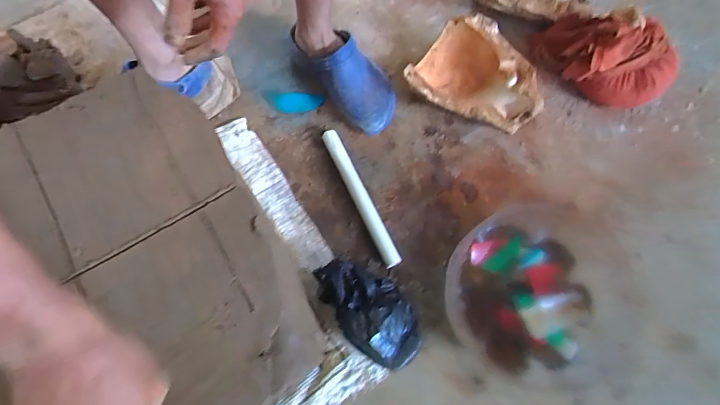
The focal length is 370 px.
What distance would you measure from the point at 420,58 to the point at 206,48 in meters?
0.45

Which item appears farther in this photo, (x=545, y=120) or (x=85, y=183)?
(x=545, y=120)

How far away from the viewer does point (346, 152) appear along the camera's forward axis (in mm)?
656

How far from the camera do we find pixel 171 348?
1.116 ft

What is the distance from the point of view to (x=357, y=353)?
54.9 cm

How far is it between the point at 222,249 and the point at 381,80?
0.45 metres

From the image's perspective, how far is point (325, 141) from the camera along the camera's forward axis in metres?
0.66

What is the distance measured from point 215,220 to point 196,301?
0.08 m

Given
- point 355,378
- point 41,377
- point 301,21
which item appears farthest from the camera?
point 301,21

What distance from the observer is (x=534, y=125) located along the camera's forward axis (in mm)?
676

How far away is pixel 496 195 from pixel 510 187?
2.7 centimetres

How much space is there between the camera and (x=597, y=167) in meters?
0.66

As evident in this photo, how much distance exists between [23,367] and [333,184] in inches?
18.75

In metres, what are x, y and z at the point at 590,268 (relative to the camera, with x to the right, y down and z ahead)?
(0.353, 0.101, 0.562)

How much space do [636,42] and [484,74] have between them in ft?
0.84

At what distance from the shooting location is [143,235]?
0.38 m

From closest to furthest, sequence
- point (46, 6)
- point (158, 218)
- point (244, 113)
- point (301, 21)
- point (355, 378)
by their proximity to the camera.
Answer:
point (158, 218), point (355, 378), point (301, 21), point (244, 113), point (46, 6)

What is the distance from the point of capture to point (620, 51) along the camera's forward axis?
647 millimetres

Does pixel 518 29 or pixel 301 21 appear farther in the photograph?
pixel 518 29

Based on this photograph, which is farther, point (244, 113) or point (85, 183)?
point (244, 113)

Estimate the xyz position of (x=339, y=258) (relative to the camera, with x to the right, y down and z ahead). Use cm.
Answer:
(-3.3, 8.9, 58.8)

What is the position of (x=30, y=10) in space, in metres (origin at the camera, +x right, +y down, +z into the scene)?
(-0.723, -0.422, 0.805)

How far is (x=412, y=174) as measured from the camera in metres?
0.66
